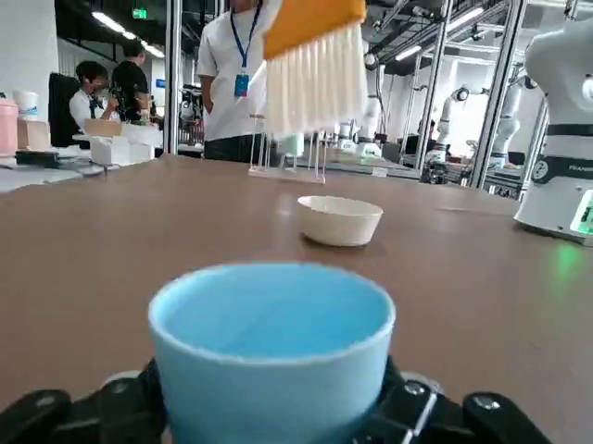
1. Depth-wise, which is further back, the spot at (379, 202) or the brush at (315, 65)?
the spot at (379, 202)
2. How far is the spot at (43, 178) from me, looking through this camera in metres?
0.704 m
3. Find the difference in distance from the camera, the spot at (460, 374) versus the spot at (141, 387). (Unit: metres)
0.127 m
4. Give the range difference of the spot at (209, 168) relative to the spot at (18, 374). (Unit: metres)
0.910 m
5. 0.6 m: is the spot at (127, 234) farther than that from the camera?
no
